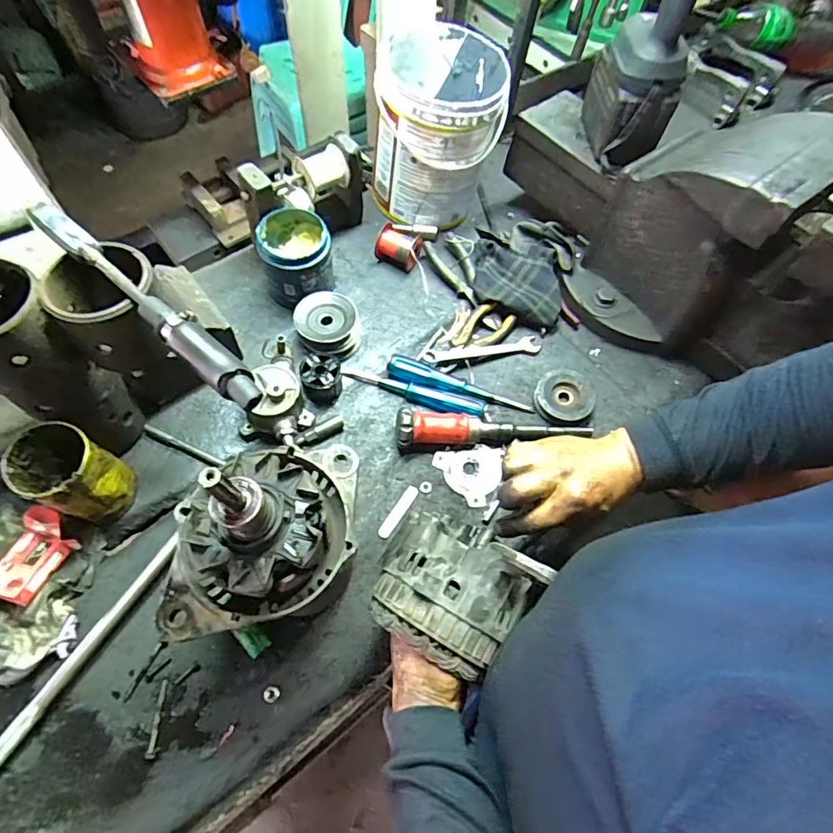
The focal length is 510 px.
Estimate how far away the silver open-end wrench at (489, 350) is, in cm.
68.4
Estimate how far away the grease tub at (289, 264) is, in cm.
68.3
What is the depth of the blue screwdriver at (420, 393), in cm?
64.7
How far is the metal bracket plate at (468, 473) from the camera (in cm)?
62.2
